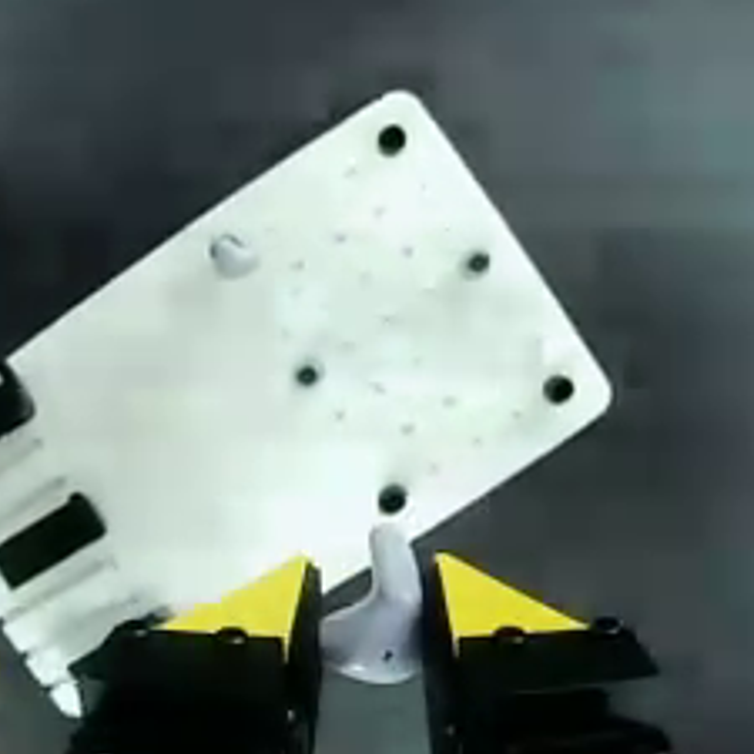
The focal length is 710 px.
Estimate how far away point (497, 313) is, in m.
0.287
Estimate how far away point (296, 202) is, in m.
0.289
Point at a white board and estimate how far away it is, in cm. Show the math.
Pixel: (350, 336)
Edges: (144, 262), (353, 574)
Size in the image = √((353 - 144)² + (574 - 262)²) = 376 px
Physical size ≈ 15.8 cm
Distance from the camera = focal length × physical size / size in the image = 710 × 15.8 / 376 = 29.8 cm
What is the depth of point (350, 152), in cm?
29.0
